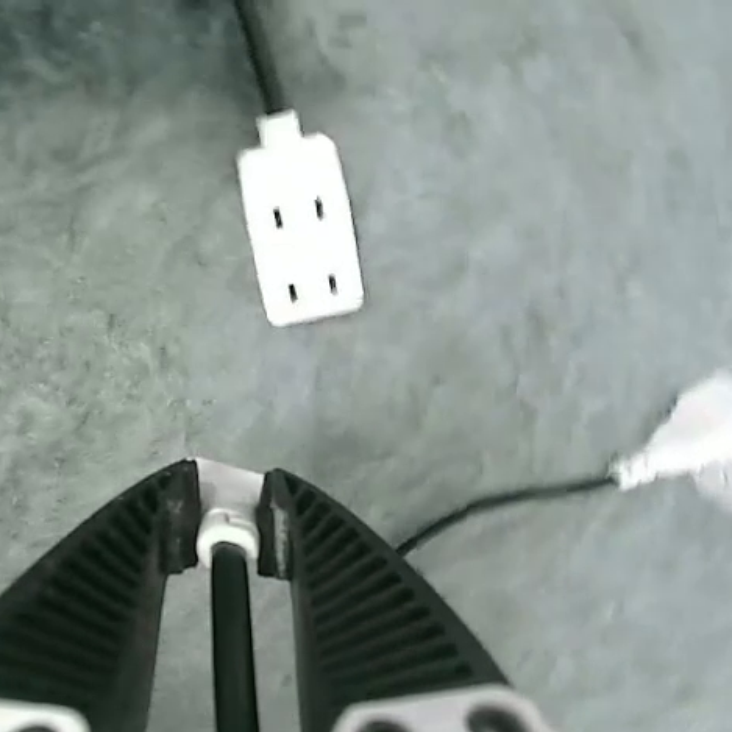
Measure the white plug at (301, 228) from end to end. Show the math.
Actual size ≈ 5.9 cm
Edges: (278, 112), (319, 319)
Apparent size = √((319 - 278)² + (319 - 112)²) = 211 px
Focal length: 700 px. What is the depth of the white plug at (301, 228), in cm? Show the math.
Depth = focal length · actual size / apparent size = 700 · 5.9 / 211 = 19.6 cm
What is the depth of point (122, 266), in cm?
21.0
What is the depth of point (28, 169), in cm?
19.6
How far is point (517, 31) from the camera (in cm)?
21.1
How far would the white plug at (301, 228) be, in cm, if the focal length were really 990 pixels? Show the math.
Depth = focal length · actual size / apparent size = 990 · 5.9 / 211 = 27.7 cm
